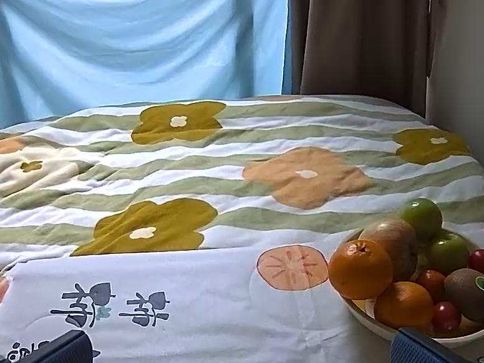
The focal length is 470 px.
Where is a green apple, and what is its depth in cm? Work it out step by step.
Location: (420, 213)
Edge pixels: (410, 200), (435, 236)
Span in the image = √((435 - 410)² + (236 - 200)²) = 44 px
True span ≈ 4.9 cm
Distance from the camera = focal length · true span / span in the image = 470 · 4.9 / 44 = 52.3 cm
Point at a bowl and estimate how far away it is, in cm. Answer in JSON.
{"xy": [358, 306], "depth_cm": 44.3}
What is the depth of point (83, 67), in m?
1.619
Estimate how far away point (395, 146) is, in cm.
120.3
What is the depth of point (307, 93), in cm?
165.5
